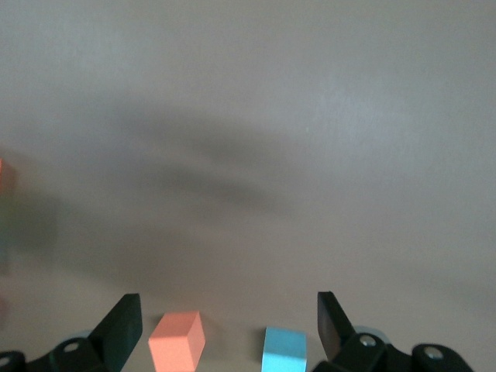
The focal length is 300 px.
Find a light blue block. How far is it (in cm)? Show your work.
Location: (284, 346)
Endpoints: (263, 349), (305, 349)
Span in pixels = 305 − 263 = 42 px
True span ≈ 6.1 cm
Depth = focal length × true span / span in pixels = 300 × 6.1 / 42 = 43.6 cm
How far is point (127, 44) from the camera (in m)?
0.407
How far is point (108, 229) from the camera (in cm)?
46.9
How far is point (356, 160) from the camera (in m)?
0.399
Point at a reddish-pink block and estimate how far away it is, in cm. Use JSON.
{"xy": [176, 342], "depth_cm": 42.3}
